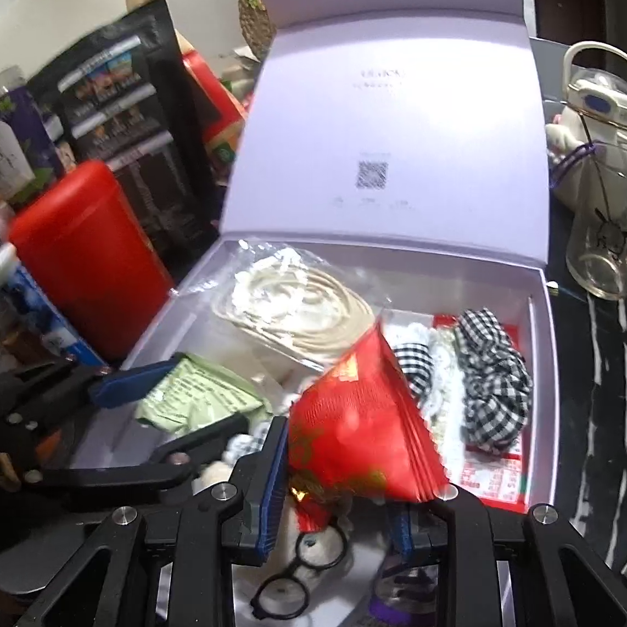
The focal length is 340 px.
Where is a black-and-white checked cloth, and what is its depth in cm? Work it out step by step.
Pixel: (413, 355)
Endpoints: (407, 343), (429, 391)
Size in the image = √((429 − 407)² + (391 − 343)²) = 53 px
Real size ≈ 2.3 cm
Distance = focal length × real size ÷ size in the image = 340 × 2.3 ÷ 53 = 14.8 cm
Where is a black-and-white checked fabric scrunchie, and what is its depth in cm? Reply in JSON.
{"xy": [498, 385], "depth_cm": 12.7}
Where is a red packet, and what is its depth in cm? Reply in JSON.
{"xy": [361, 437], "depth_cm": 7.8}
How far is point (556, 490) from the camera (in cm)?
14.2
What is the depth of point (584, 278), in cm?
21.8
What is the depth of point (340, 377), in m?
0.094
